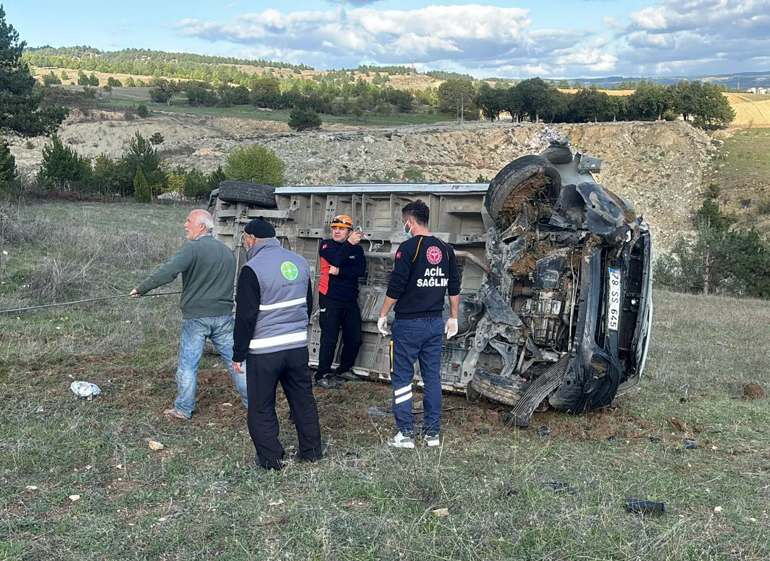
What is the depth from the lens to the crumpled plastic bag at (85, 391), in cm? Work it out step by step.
Edges: (70, 385), (99, 393)
Physical span parallel to the image plane ~ 28.3 cm
Apparent span = sqrt((99 - 70)**2 + (393 - 385)**2) = 30 px
Focal length ~ 700 px
Depth = focal length * physical span / apparent span = 700 * 28.3 / 30 = 660.3 cm
